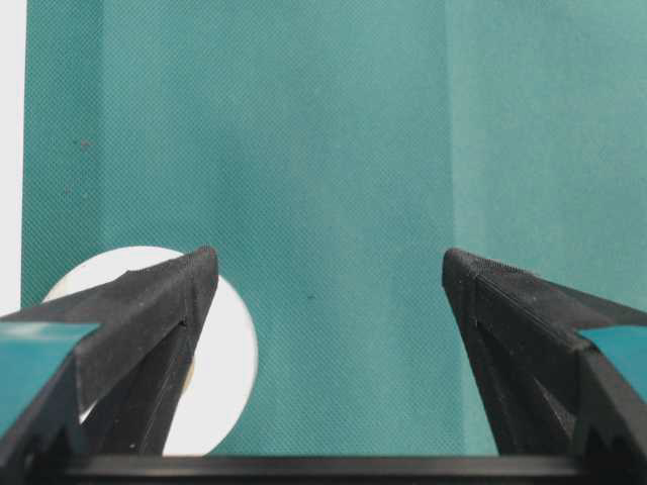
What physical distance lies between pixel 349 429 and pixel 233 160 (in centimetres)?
10.9

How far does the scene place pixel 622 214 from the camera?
9.78 inches

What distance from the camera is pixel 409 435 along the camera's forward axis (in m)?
0.234

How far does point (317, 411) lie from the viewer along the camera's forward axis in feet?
0.768

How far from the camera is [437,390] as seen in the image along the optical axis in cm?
23.7

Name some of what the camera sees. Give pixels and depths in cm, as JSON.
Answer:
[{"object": "white tape roll", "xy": [226, 354], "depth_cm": 21.6}]

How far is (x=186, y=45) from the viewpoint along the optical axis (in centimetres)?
24.8

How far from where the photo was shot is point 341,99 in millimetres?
248

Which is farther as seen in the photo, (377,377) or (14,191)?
(377,377)

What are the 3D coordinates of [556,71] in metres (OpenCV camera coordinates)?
(0.097, -0.066, 0.254)

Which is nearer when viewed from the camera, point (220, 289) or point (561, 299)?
point (561, 299)

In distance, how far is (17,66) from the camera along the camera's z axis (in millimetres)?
199

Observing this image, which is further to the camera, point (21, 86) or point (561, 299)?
point (21, 86)

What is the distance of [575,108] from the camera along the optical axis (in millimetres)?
253

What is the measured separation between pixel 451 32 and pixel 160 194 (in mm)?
130

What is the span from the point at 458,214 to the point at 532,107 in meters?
0.053

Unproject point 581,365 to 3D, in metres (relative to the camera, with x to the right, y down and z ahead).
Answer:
(0.038, 0.018, 0.091)

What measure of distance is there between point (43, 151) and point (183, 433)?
116mm
